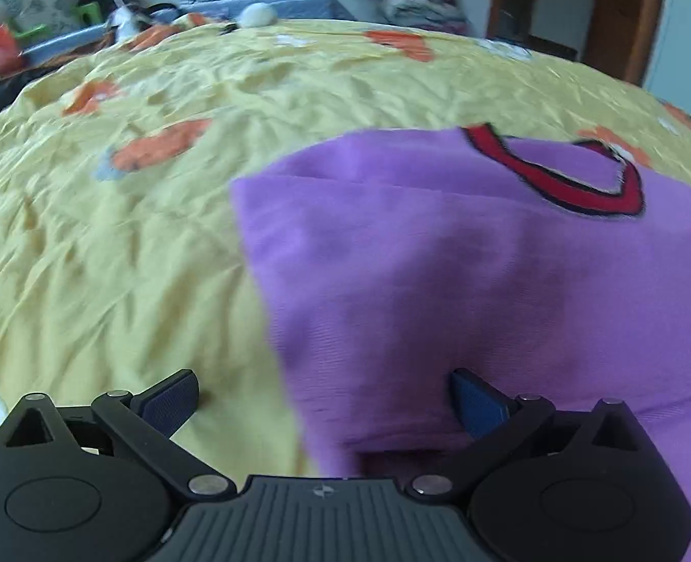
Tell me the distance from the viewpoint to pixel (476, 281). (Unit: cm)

16.3

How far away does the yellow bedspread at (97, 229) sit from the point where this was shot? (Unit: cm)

19.5

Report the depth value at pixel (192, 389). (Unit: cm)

12.9

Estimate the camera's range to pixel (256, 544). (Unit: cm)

4.5

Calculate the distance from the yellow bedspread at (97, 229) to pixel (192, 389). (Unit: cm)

13.5

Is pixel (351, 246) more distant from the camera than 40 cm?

no

